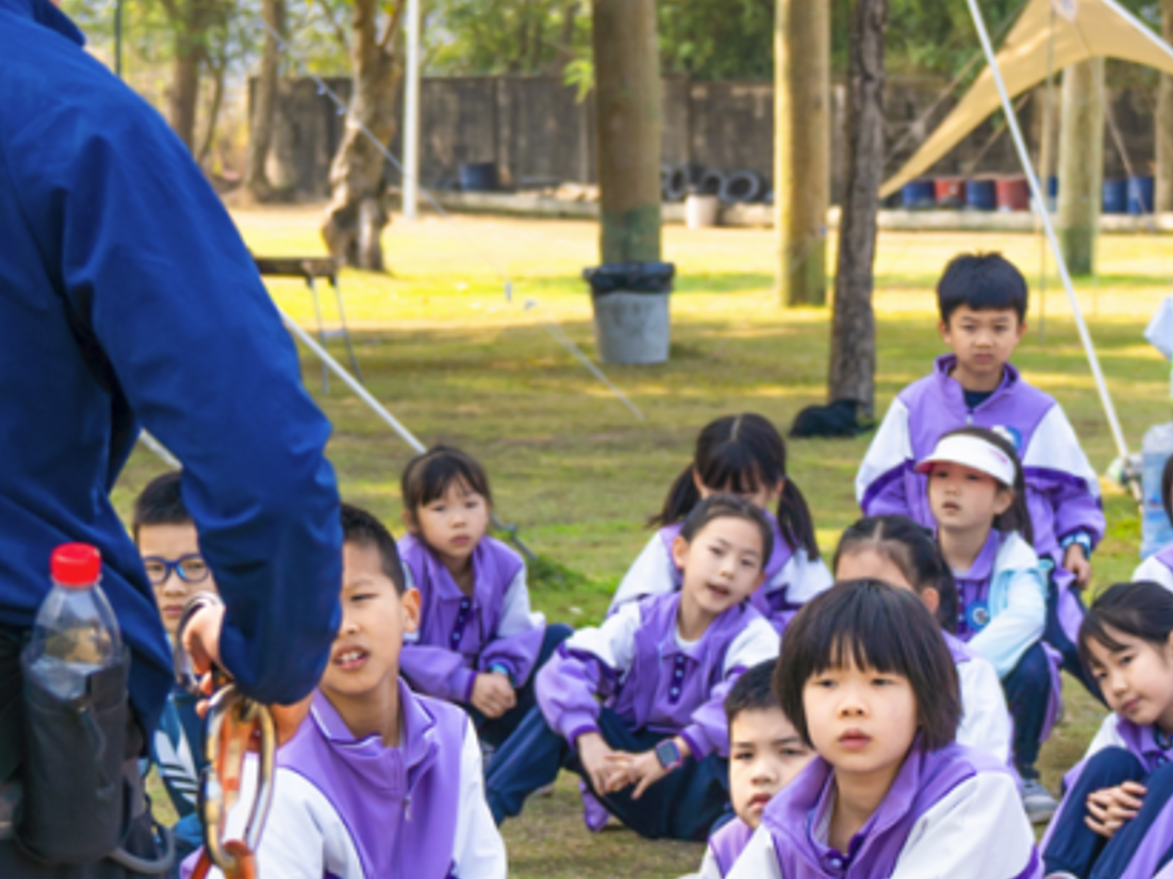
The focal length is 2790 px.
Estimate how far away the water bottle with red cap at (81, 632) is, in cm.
221.9
